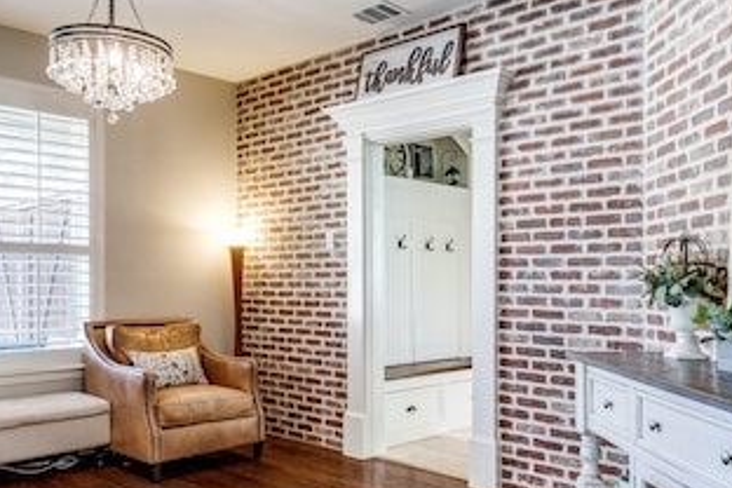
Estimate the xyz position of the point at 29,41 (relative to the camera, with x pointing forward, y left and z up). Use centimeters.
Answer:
(437, 220, 132)

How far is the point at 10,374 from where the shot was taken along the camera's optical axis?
4164 mm

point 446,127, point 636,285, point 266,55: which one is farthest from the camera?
point 266,55

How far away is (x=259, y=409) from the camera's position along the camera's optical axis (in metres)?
4.36

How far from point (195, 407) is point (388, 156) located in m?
2.44

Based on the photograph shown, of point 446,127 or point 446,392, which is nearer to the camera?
point 446,127

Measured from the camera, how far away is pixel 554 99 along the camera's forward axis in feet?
11.7

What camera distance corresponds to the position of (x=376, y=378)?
445cm

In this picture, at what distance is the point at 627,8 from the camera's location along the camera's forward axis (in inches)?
131

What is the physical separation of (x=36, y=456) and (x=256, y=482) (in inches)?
50.9

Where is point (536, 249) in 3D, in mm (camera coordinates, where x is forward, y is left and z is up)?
(3602, -905, -36)

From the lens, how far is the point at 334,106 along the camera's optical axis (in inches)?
179

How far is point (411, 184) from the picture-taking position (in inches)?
214

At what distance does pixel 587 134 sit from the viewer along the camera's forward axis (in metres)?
3.44

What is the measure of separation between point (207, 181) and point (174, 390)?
5.77ft

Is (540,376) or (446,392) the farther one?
(446,392)

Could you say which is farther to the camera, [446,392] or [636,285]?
[446,392]

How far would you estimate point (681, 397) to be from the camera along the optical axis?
6.37 feet

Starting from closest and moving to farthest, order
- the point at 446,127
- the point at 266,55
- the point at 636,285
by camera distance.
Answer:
1. the point at 636,285
2. the point at 446,127
3. the point at 266,55

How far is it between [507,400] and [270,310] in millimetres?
2131

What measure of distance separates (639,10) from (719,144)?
999mm

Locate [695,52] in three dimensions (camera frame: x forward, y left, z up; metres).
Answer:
(2.81, -1.35, 0.78)

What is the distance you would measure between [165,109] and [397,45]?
1.86 metres
